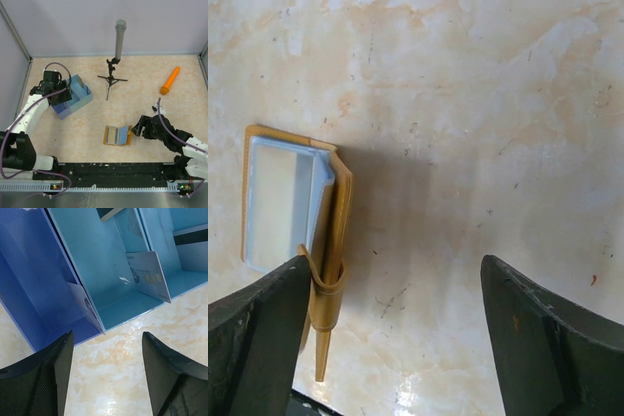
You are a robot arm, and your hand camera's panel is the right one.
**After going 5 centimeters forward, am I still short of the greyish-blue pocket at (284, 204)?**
yes

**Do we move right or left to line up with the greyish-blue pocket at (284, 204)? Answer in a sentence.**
In the photo, the greyish-blue pocket at (284, 204) is found to the left of the gripper.

